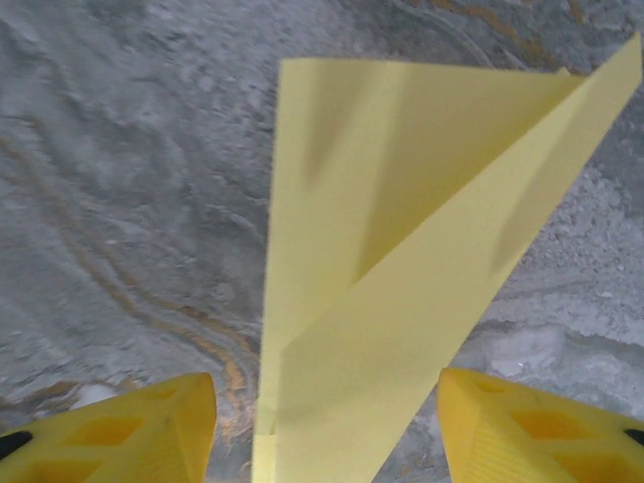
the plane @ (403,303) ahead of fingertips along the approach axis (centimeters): 2.7
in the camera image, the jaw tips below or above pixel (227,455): above
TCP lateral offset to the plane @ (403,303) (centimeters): right: 2.2
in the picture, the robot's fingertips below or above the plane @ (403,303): below
